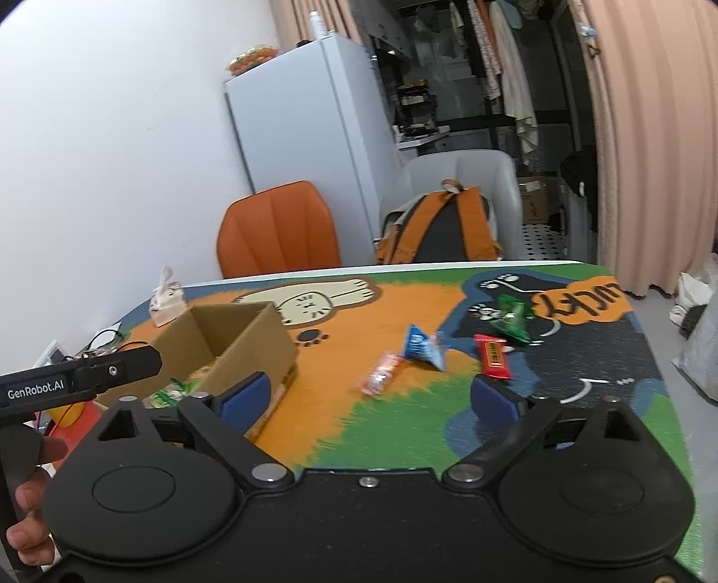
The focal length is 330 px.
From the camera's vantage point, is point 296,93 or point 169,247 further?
point 296,93

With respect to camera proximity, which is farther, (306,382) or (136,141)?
(136,141)

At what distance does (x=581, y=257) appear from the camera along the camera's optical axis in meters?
1.598

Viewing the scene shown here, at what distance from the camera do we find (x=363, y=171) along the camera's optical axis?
1184 mm

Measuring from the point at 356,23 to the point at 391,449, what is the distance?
179.9 cm

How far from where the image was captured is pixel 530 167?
2586 millimetres

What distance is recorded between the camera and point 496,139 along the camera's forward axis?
2.815 meters

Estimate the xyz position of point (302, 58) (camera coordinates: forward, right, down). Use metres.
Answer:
(1.009, -0.244, -0.885)

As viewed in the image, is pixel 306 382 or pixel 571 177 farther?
pixel 571 177

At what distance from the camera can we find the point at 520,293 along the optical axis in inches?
18.00

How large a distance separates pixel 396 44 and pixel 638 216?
2.138m

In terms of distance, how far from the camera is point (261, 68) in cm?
106.0

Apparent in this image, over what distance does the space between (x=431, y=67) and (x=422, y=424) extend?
11.383ft

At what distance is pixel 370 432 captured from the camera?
30.3 centimetres

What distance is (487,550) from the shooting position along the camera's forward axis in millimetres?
36

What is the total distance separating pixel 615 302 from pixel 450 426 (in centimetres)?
29.8

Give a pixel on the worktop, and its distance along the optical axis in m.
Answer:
(404, 431), 0.295 m

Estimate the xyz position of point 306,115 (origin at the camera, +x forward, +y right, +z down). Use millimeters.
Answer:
(1128, -232, -682)
